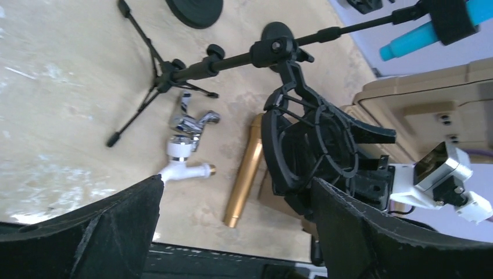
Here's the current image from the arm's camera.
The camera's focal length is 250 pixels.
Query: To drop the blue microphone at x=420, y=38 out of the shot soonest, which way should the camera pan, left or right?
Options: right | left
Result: left
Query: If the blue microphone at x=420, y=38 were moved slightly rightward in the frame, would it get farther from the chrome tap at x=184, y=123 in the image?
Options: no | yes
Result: yes
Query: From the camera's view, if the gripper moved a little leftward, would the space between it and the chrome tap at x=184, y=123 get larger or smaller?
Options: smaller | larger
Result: smaller
